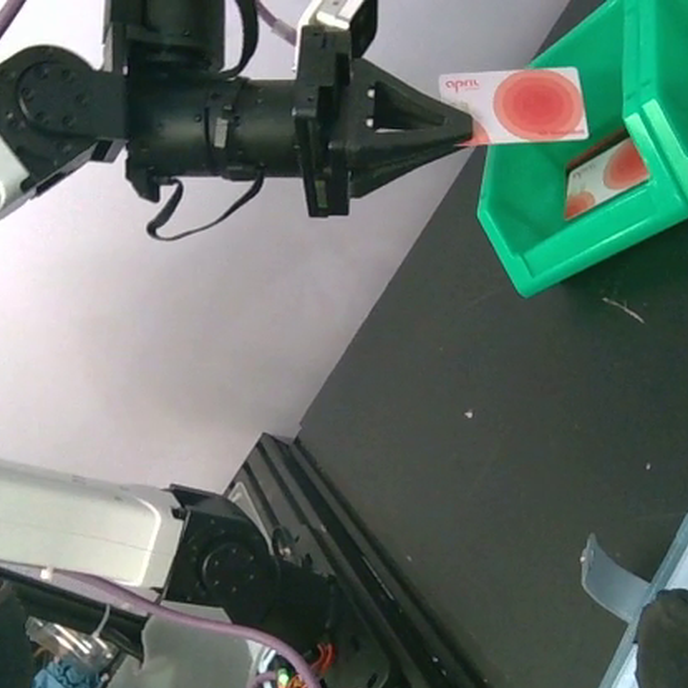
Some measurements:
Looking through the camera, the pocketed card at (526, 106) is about 38.4 cm away.
